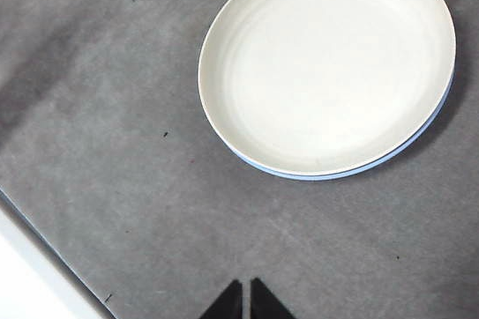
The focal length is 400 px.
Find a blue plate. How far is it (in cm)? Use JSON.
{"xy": [343, 174], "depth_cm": 30.0}
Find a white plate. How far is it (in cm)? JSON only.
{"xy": [325, 75], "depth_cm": 34.1}
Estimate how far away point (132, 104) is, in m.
0.40
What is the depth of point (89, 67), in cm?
43.5
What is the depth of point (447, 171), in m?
0.29
